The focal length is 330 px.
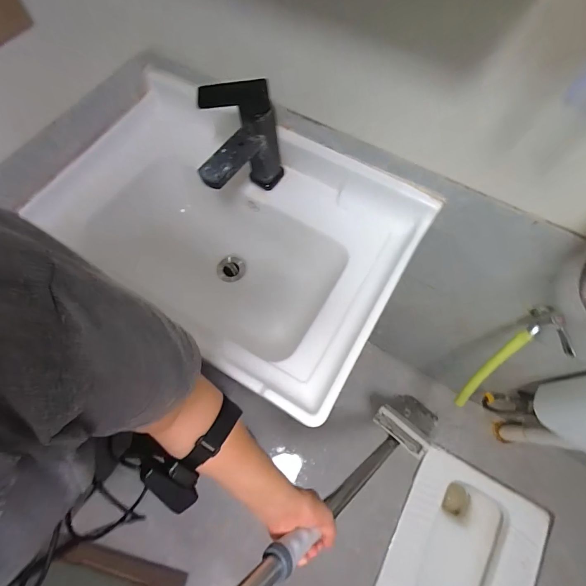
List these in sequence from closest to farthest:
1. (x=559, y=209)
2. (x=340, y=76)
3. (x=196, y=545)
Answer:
1. (x=559, y=209)
2. (x=340, y=76)
3. (x=196, y=545)

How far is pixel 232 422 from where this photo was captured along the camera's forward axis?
1.250 feet

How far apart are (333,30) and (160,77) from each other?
365 mm

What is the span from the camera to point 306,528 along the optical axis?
420mm

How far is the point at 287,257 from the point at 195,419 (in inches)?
14.41

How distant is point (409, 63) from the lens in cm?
40.2

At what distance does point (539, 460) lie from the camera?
1110 mm

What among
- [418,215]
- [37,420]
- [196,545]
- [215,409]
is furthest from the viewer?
[196,545]

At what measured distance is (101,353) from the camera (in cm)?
18.2

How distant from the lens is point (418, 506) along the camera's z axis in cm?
111.0

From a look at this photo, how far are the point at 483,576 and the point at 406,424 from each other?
2.141ft

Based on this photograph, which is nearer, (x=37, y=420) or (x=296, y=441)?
(x=37, y=420)

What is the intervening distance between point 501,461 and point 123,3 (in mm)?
1596

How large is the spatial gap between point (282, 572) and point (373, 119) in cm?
60.3

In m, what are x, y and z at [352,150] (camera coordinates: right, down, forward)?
(0.099, -0.239, 0.548)

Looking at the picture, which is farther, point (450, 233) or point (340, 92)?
point (450, 233)

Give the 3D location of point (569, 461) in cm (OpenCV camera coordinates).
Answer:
(92.0, 56.2, 108.9)

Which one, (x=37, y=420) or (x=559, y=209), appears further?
(x=559, y=209)

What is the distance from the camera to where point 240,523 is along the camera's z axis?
113.9 cm

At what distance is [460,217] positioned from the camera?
0.542 meters

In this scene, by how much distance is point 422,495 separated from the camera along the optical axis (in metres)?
1.119

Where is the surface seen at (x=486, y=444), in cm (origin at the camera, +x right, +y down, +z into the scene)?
(67.6, 53.0, 114.3)

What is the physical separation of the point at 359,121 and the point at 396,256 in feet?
0.712
